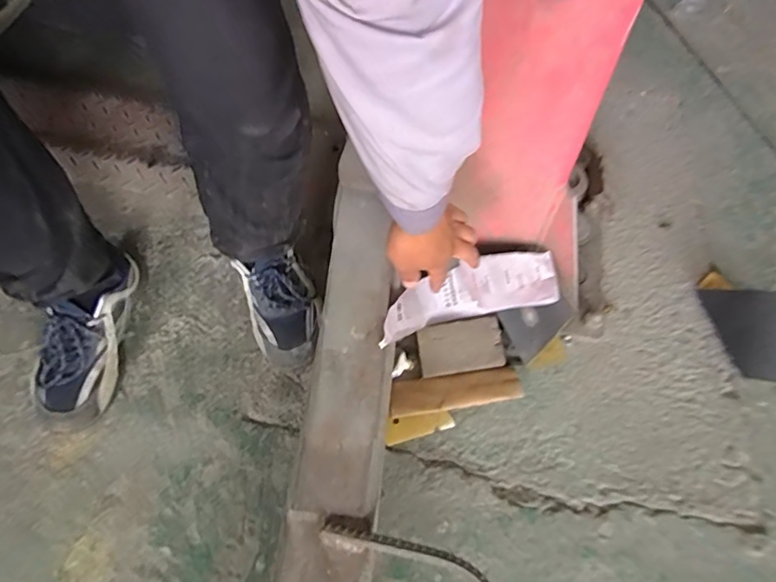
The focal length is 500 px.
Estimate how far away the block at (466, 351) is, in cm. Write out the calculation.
Endpoints: (419, 353), (502, 340)
Physical span ≈ 12.6 cm
Span in pixels = √((502 − 419)² + (353 − 340)²) = 84 px
Distance from the camera = focal length × physical span / span in pixels = 500 × 12.6 / 84 = 75.0 cm
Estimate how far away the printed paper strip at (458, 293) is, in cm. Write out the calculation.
Endpoints: (386, 314), (555, 269)
Physical span ≈ 25.7 cm
Span in pixels = √((555 − 386)² + (314 − 269)²) = 175 px
Distance from the camera = focal length × physical span / span in pixels = 500 × 25.7 / 175 = 73.4 cm
